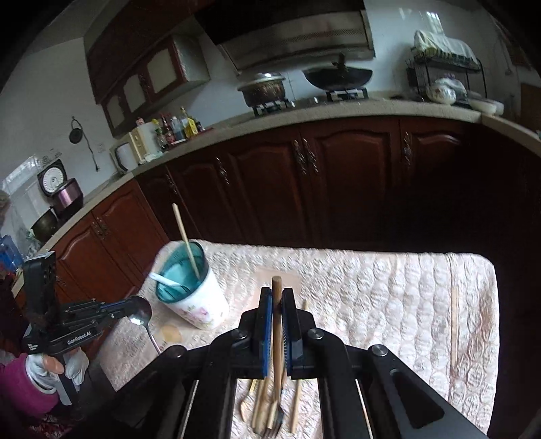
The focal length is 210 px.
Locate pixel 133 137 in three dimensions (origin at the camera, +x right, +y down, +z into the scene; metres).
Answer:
(-1.080, -0.772, 1.191)

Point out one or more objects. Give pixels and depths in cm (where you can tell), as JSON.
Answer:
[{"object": "small pale scrap", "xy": [171, 333], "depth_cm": 38.3}, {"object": "metal spoon", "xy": [141, 311], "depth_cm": 21.6}, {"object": "wooden-handled fork", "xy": [277, 324]}, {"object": "white spoon", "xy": [166, 280], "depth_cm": 36.1}]

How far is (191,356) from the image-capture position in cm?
7.0

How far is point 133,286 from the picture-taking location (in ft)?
3.98

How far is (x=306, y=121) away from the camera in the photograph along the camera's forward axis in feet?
2.33

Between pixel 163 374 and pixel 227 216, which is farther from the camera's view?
pixel 227 216

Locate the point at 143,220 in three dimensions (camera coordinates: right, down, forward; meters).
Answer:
(-0.951, -0.134, 1.306)

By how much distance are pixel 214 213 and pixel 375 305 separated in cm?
106.2

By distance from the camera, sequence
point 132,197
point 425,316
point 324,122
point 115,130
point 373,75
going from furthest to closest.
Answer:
point 115,130, point 132,197, point 373,75, point 324,122, point 425,316

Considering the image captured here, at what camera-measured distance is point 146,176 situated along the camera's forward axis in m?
1.16

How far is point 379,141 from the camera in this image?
661 mm

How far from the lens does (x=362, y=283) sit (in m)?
0.33

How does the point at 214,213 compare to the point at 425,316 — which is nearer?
the point at 425,316

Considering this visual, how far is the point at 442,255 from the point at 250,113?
1.37 metres

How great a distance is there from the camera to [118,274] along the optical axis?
1.11 meters

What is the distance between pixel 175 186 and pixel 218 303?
3.335 ft

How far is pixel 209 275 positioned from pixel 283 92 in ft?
3.16

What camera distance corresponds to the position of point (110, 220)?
1.05 meters
